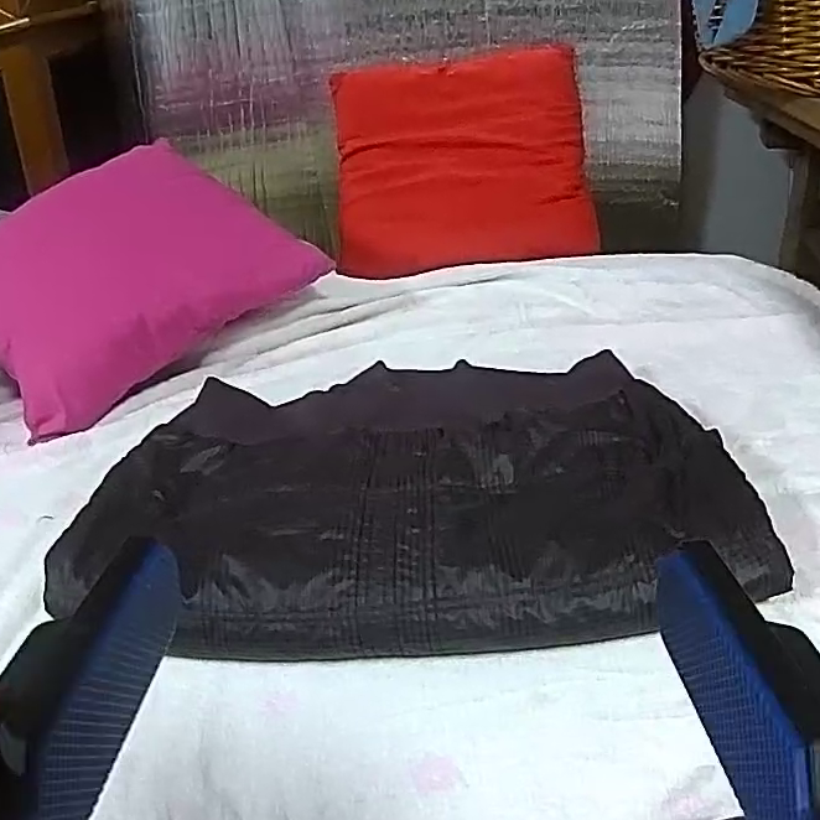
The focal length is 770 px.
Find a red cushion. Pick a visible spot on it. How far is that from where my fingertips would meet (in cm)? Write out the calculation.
Where the fingertips would meet: at (416, 543), depth ≈ 12.9 cm
Red cushion: at (462, 169), depth ≈ 115.2 cm
Forward = object depth - fingertip depth = 115.2 - 12.9 = 102.3 cm
Right of the fingertips ≈ 7.9 cm
Down from the fingertips ≈ -28.8 cm
Total distance = sqrt(forward^2 + right^2 + down^2) = sqrt(102.3^2 + 7.9^2 + (-28.8)^2) = 106.6 cm
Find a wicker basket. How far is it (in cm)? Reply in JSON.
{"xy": [808, 9], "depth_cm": 77.0}
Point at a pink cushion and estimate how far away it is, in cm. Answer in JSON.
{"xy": [126, 283], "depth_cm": 81.6}
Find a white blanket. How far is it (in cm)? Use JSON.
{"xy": [400, 742], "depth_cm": 42.1}
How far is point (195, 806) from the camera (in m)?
0.39
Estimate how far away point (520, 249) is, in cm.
110.9
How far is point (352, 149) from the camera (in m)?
1.22
